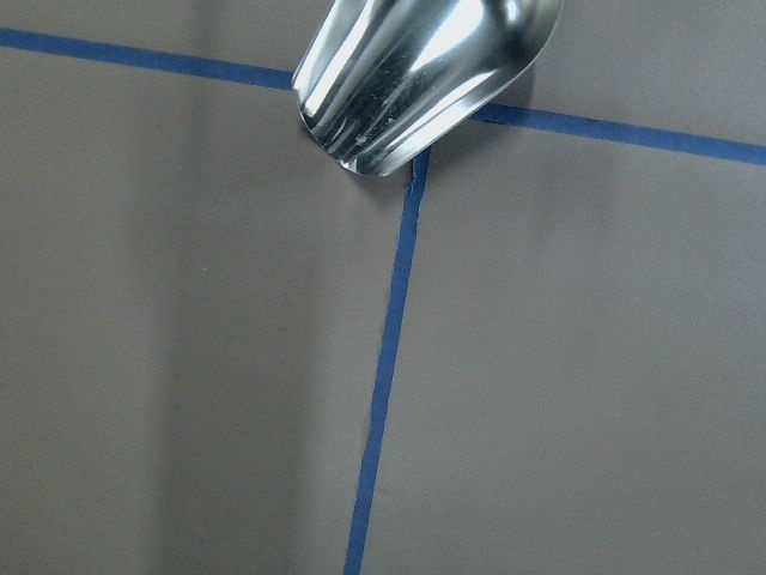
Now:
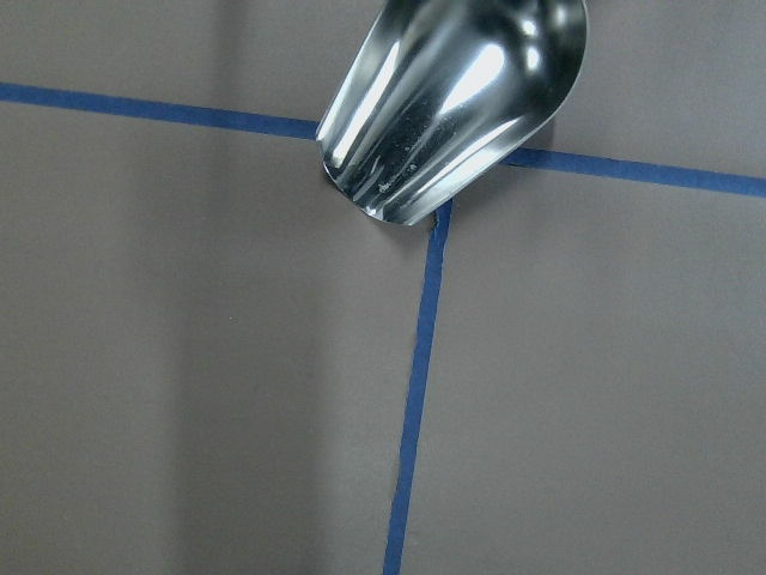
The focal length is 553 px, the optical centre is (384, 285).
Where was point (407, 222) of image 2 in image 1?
[381, 174]
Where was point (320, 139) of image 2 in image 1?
[296, 88]
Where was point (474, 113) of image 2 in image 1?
[451, 66]
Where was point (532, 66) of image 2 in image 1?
[511, 19]
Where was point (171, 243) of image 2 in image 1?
[148, 192]
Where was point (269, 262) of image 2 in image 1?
[245, 214]
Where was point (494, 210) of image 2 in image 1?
[471, 167]
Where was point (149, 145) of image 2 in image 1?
[127, 92]
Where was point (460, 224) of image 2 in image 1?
[436, 180]
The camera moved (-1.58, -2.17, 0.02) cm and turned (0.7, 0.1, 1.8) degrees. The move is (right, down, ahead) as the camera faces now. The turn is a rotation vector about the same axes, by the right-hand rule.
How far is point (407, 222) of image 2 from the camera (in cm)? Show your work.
In image 1: (381, 174)
Lens distortion: small
With the camera's turn undone = (381, 174) rotated by (-0.7, -0.1, -1.8) degrees = (377, 181)
Parallax in y = 181 - 222 = -41 px
Pixels from centre = 181 - 285 = -104 px
Depth = (focal length * move down - pixels from centre * move ahead) / parallax = (553 * (-2.17) - (-104) * 0.02) / (-41) = (-1200.01 - (-2.08)) / (-41) = -1197.93 / (-41) = 29.2 cm
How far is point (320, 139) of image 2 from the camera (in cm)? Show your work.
In image 1: (296, 88)
Lens distortion: small
With the camera's turn undone = (296, 88) rotated by (-0.7, -0.1, -1.8) degrees = (289, 98)
Parallax in y = 98 - 139 = -41 px
Pixels from centre = 98 - 285 = -187 px
Depth = (focal length * move down - pixels from centre * move ahead) / parallax = (553 * (-2.17) - (-187) * 0.02) / (-41) = (-1200.01 - (-3.74)) / (-41) = -1196.27 / (-41) = 29.2 cm
